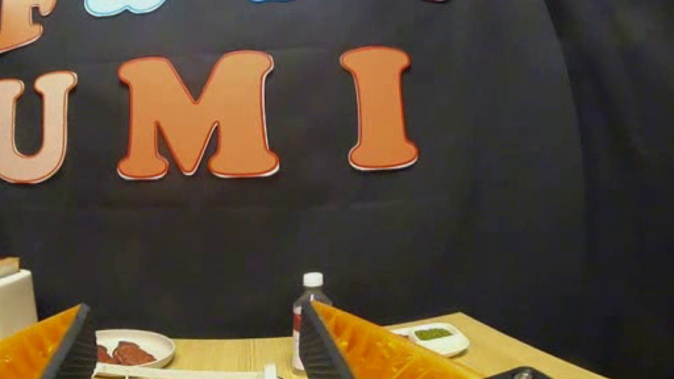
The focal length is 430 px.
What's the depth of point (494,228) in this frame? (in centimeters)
around 91.6 centimeters
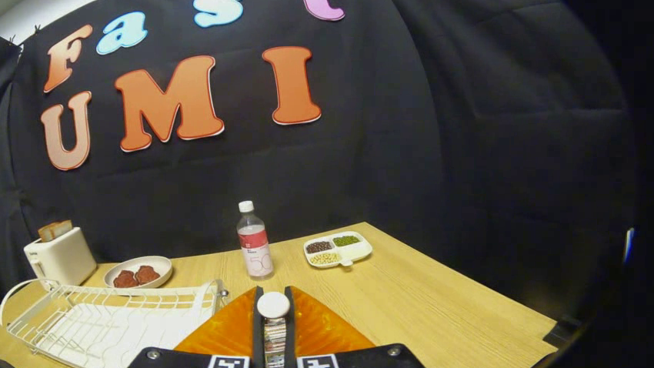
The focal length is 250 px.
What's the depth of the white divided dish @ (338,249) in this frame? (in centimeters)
around 54.5 centimeters
